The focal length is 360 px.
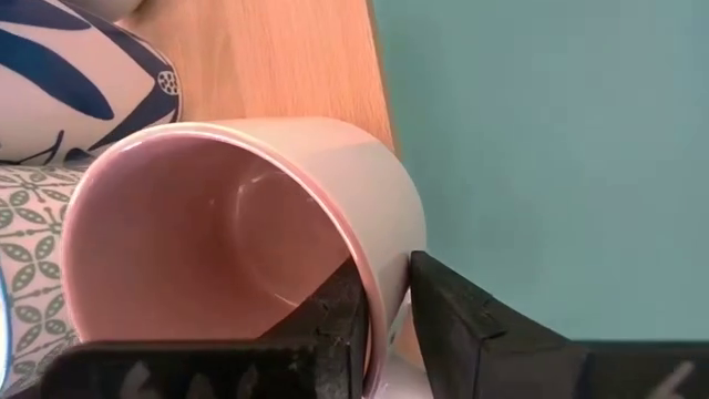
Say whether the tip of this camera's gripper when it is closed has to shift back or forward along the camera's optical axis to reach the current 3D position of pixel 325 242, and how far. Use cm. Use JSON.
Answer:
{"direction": "forward", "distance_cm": 4.2}

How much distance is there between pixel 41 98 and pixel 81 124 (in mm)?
19

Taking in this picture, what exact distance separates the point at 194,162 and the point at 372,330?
83 millimetres

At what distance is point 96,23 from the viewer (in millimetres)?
161

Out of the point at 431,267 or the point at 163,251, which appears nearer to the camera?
the point at 431,267

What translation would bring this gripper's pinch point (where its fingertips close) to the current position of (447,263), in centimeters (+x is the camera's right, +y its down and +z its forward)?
(6.6, 3.2, 19.5)

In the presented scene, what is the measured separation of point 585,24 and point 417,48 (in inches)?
4.68

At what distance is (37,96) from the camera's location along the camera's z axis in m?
0.133

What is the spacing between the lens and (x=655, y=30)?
0.233 meters

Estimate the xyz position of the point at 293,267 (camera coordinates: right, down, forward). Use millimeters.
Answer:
(-28, 28, 157)

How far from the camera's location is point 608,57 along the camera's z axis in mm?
244

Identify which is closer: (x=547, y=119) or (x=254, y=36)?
(x=254, y=36)

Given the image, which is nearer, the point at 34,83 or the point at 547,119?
the point at 34,83

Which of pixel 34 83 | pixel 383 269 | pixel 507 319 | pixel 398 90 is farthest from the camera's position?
pixel 398 90

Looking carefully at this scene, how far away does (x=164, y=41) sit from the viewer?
7.86 inches

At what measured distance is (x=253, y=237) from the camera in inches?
6.21

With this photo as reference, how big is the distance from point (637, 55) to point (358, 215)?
10.36 inches

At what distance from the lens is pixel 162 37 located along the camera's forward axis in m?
0.200

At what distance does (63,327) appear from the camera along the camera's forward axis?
117mm

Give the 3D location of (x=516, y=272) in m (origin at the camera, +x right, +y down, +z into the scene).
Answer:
(0.127, 0.055, 0.284)

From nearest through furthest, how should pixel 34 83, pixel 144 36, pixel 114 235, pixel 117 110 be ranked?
1. pixel 114 235
2. pixel 34 83
3. pixel 117 110
4. pixel 144 36

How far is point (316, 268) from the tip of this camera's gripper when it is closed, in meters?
0.054

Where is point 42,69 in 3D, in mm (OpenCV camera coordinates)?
(-118, -50, 133)

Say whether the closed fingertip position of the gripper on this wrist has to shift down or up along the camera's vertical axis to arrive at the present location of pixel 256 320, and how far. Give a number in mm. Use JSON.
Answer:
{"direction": "down", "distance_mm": 29}

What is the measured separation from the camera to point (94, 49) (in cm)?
15.3

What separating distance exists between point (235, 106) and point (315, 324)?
0.510 feet

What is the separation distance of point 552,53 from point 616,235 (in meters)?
0.139
